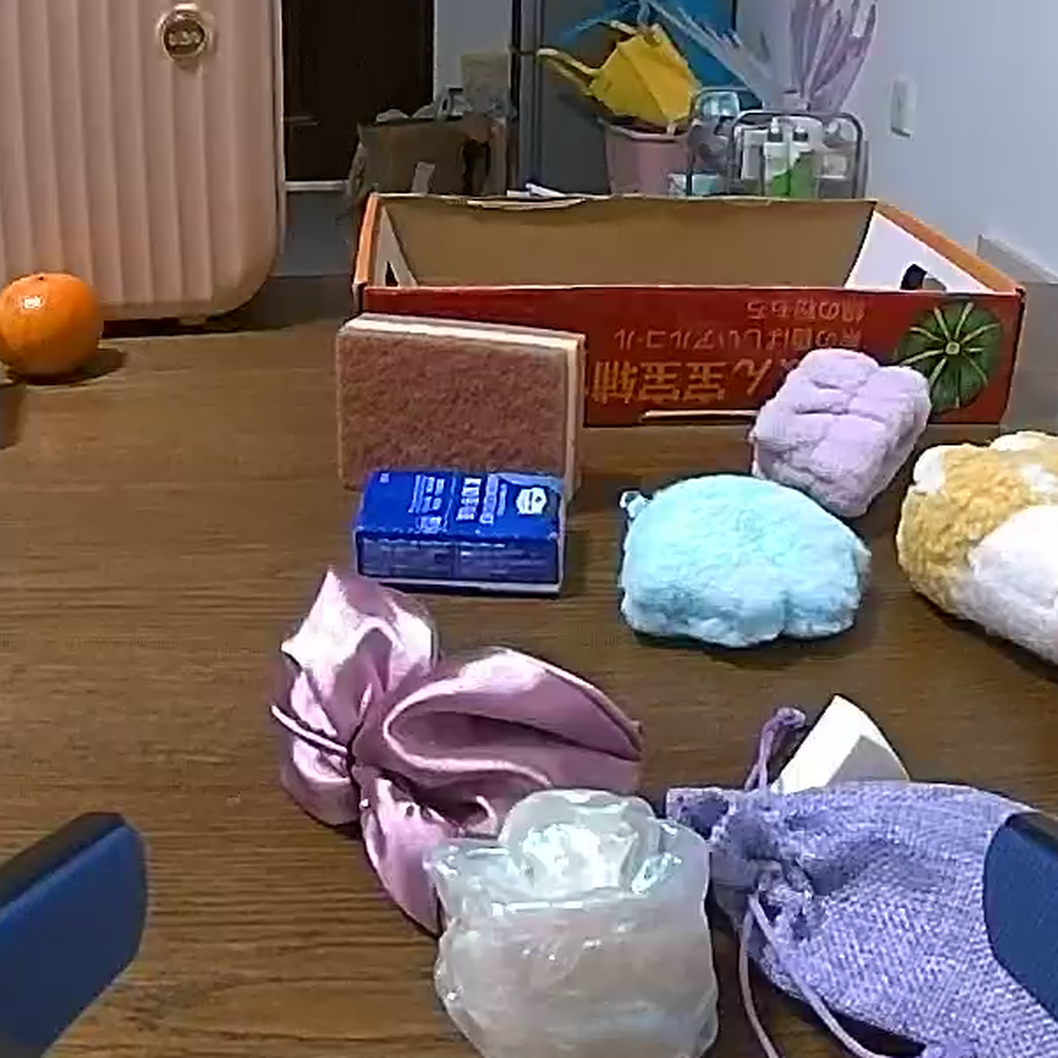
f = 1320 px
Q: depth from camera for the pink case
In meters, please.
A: 0.676 m
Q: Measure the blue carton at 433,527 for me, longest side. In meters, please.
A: 0.074 m
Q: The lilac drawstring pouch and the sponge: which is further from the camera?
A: the sponge
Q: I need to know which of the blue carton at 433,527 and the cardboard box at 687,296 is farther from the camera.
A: the cardboard box
